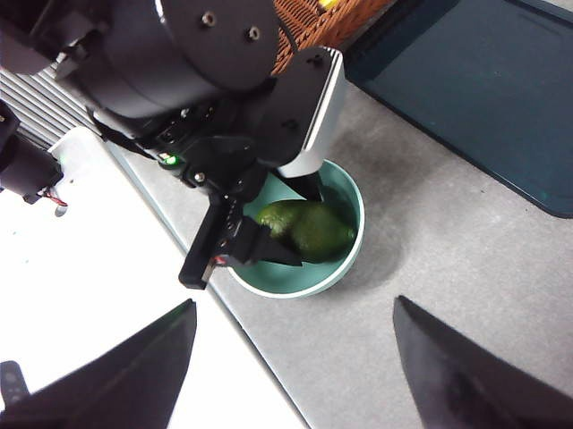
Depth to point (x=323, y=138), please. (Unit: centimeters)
Its depth is about 21.3 cm.
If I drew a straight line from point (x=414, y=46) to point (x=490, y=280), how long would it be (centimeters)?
I'd say 24.1 cm.
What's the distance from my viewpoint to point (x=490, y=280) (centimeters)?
Estimated at 30.8 cm.
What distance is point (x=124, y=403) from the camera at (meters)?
I'd estimate 0.081 m.
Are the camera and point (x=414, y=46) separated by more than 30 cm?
yes
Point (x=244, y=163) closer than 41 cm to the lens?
yes
